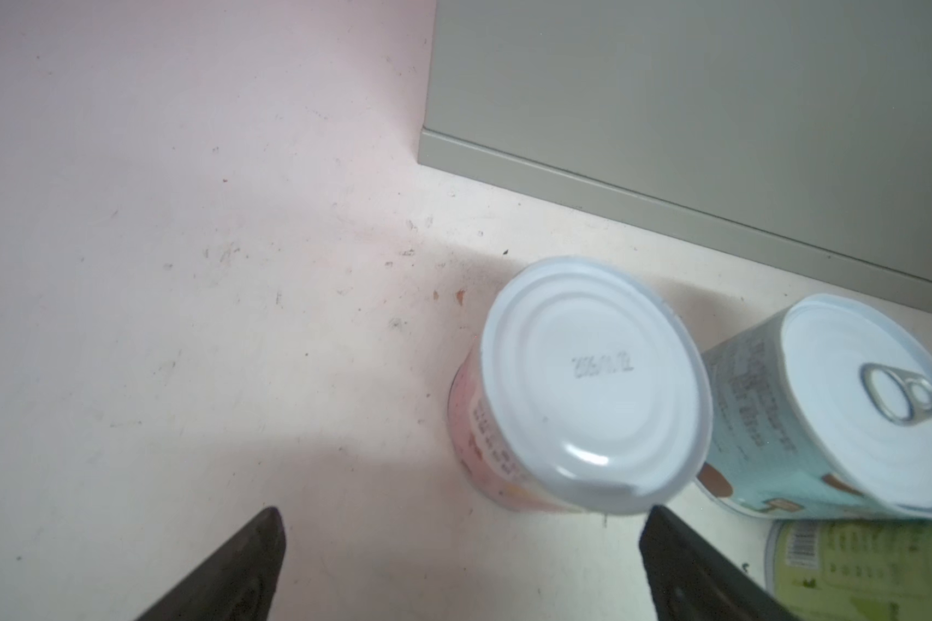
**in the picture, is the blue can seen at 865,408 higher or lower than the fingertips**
Higher.

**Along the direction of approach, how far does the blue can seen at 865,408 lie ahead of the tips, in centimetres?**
3.9

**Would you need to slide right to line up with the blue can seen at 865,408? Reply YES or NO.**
YES.

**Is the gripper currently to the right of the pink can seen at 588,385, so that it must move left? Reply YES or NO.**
NO.

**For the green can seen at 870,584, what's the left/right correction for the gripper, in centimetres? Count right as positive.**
14.0

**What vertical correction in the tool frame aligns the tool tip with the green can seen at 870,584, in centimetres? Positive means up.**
-4.4

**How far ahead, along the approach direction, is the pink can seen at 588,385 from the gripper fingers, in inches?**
1.2

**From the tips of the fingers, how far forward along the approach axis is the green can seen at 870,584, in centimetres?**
1.1

